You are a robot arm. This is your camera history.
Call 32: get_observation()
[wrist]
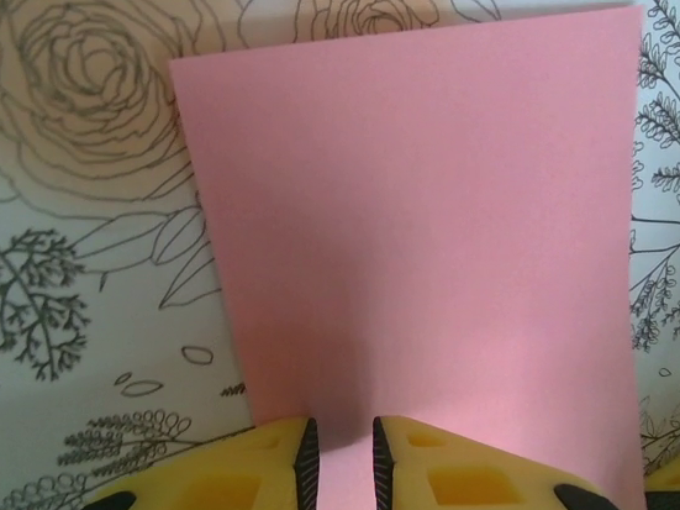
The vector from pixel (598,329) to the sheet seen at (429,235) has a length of 6 centimetres.
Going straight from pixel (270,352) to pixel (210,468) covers 2 centimetres.
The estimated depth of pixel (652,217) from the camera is 12 centimetres.
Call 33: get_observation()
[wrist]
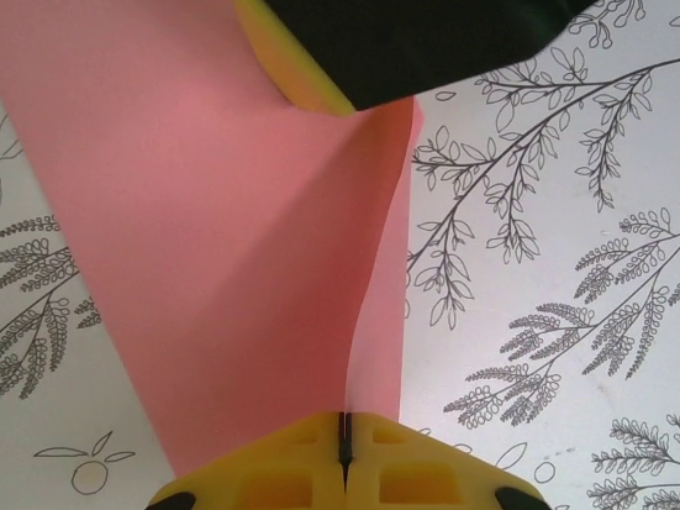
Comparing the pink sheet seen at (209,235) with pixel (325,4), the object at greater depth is the pink sheet seen at (209,235).
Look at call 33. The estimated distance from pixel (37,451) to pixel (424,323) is 10 centimetres.
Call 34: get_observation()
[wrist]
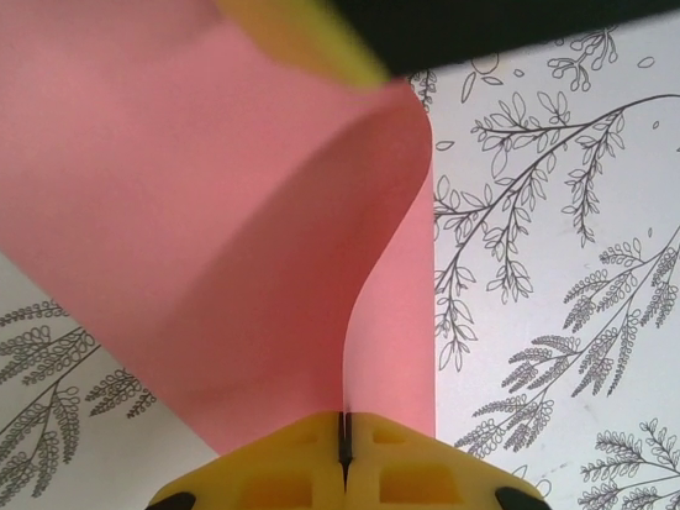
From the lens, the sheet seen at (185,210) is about 11 centimetres away.
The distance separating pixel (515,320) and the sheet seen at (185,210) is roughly 10 centimetres.
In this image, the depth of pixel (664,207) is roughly 16 centimetres.
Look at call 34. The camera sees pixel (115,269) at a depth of 11 centimetres.
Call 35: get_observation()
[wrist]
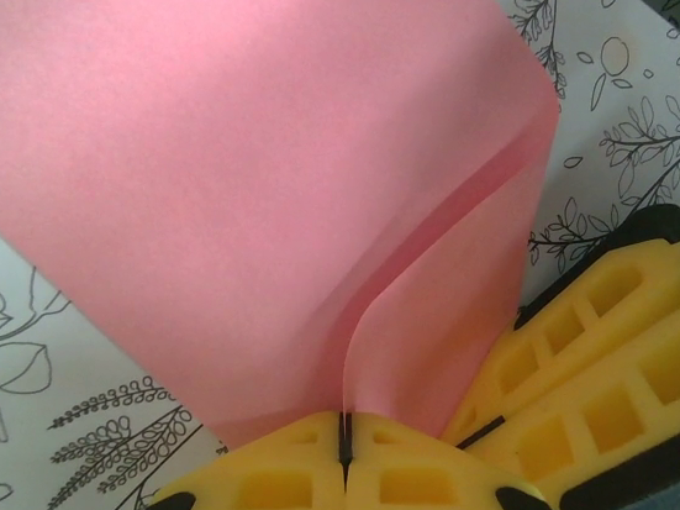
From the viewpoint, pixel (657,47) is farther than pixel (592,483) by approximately 6 centimetres.
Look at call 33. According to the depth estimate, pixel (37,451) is 11 centimetres from the camera.
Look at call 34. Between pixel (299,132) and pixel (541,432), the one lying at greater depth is pixel (541,432).
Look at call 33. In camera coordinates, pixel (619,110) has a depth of 14 centimetres.
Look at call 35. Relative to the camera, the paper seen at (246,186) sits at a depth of 8 centimetres.
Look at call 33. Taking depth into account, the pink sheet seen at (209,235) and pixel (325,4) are 6 centimetres apart.
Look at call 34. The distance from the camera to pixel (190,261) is 11 centimetres.
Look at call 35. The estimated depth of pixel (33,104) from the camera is 7 centimetres.
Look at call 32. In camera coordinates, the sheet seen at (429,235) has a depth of 9 centimetres.
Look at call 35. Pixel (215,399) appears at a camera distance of 9 centimetres.
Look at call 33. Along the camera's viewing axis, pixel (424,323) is 13 centimetres out.
